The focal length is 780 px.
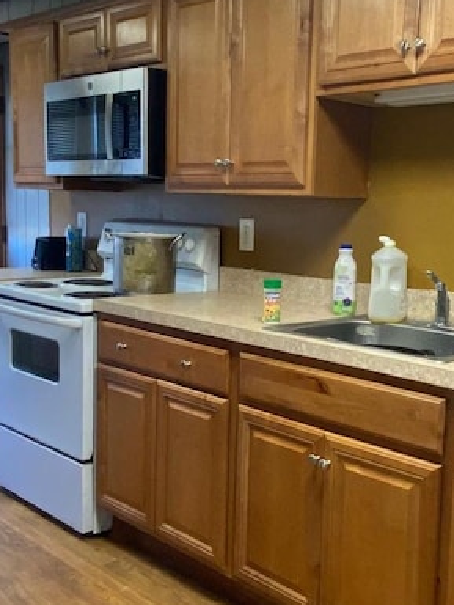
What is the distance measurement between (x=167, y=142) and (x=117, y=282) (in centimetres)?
59

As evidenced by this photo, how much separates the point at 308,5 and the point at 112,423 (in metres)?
1.59

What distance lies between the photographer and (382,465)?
6.35 feet

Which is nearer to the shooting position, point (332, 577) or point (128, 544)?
point (332, 577)

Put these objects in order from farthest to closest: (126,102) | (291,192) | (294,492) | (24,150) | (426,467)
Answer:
(24,150) > (126,102) > (291,192) > (294,492) > (426,467)

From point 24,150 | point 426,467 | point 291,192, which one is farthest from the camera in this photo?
point 24,150

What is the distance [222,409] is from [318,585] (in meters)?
0.59

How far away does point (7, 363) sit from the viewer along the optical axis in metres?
3.33

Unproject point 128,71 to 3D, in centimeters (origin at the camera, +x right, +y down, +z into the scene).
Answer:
(-39, -91, 312)

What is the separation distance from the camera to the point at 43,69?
3.73m

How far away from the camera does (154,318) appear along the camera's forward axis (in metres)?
2.63

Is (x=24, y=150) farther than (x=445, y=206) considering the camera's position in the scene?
Yes

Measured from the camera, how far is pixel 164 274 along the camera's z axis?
314 centimetres

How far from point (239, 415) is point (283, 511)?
31cm

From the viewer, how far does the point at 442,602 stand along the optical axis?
1.83 m

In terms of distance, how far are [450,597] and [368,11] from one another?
1.65 meters

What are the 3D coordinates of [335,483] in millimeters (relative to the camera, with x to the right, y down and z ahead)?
(291, 483, 2062)

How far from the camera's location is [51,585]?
8.66 feet

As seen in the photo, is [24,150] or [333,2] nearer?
[333,2]

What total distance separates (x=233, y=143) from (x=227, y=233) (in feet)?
1.79

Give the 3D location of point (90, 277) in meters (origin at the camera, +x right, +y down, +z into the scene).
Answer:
(-0.66, -0.12, 3.83)

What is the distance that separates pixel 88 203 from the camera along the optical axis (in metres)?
4.12

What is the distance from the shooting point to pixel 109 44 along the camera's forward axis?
131 inches
